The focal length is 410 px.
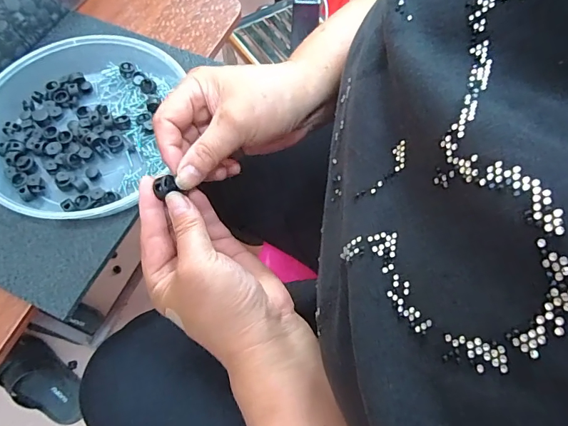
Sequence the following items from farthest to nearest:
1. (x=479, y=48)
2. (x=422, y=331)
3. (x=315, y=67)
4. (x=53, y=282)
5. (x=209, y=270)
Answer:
(x=53, y=282), (x=315, y=67), (x=209, y=270), (x=479, y=48), (x=422, y=331)

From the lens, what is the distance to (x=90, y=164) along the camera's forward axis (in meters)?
0.45

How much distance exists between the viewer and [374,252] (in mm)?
157

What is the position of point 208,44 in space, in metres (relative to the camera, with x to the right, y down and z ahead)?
(-0.101, -0.223, 0.544)

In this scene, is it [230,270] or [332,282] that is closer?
[332,282]

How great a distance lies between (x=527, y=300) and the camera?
109 mm

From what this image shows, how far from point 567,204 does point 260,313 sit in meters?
0.18

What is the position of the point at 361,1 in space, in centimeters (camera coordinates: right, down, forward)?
(5.9, -16.1, 31.6)

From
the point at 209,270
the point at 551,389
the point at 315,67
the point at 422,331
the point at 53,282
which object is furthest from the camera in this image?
the point at 53,282

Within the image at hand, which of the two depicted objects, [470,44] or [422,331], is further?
[470,44]

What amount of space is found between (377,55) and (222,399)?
290mm

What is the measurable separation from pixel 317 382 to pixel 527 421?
0.514 ft

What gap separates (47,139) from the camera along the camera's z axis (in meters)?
0.46

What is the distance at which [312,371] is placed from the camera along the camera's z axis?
25.0 cm

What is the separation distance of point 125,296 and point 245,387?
70.9 centimetres

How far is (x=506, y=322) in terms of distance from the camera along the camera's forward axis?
11.3 centimetres

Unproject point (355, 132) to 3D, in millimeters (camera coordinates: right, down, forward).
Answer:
(34, -38, 196)

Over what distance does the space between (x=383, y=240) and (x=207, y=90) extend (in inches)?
7.29

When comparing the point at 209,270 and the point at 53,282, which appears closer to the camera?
the point at 209,270

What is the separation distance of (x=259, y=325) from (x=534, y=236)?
17.4 centimetres

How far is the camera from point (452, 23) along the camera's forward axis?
0.17 m

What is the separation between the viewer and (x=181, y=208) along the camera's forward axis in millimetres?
277

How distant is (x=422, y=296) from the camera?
5.46 inches
